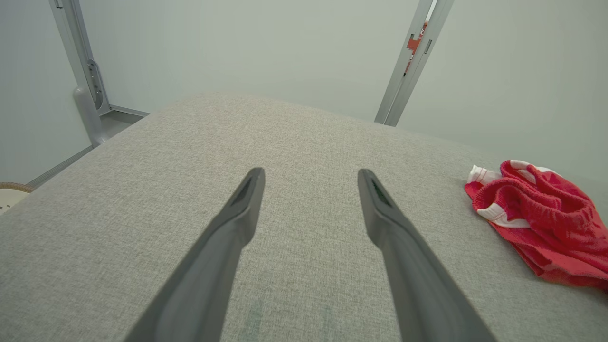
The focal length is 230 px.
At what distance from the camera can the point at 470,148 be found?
0.423 meters

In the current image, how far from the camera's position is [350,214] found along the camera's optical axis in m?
0.231

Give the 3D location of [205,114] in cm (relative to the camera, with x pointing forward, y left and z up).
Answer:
(35.6, 15.0, 7.5)

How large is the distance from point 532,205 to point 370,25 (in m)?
0.564

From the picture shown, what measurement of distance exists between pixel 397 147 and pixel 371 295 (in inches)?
9.51

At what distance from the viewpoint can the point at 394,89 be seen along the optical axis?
689 millimetres

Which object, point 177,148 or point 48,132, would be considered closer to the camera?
point 177,148

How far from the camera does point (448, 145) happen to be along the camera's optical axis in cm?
41.0

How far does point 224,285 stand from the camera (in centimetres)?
6.6

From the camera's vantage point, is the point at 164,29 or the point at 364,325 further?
the point at 164,29

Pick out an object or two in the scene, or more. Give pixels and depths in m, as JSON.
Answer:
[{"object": "garment", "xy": [546, 213], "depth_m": 0.209}]

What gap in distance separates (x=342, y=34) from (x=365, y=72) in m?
0.125

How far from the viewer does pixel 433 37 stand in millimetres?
598

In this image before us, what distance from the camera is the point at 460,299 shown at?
5.4 cm

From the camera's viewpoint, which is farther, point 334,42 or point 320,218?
point 334,42

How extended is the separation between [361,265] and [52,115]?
0.773 m

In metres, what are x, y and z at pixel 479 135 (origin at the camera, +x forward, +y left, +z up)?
(0.717, -0.552, 0.090)

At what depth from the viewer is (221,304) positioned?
2.52 inches
